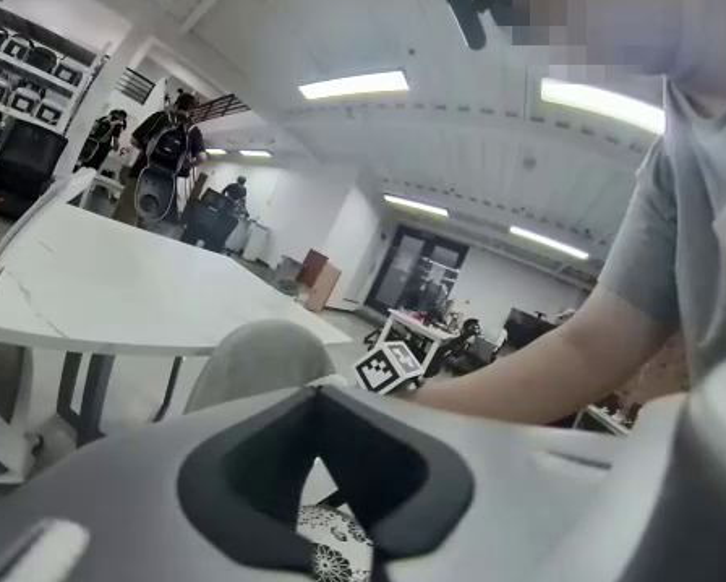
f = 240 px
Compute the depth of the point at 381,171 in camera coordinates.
166.2 inches
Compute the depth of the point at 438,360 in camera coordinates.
101.7 inches
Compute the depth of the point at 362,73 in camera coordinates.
63.5 inches
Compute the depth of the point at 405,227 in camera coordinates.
214.6 inches
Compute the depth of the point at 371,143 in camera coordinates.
132.5 inches
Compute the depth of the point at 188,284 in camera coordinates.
17.0 inches
